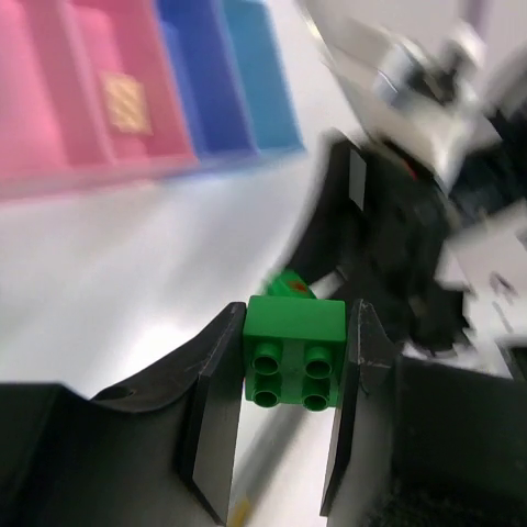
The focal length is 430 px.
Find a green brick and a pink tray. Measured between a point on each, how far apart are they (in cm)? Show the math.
Green brick: pixel (293, 335), depth ≈ 12.3 cm
Pink tray: pixel (42, 137), depth ≈ 34.7 cm
Gap across the image ≈ 23.8 cm
Depth gap = 34.7 − 12.3 = 22.4 cm
Straight-line distance = √(gap across the image² + depth gap²) = √(23.8² + 22.4²) = 32.7 cm
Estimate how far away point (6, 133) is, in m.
0.33
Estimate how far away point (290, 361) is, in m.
0.13
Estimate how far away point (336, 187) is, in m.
0.25
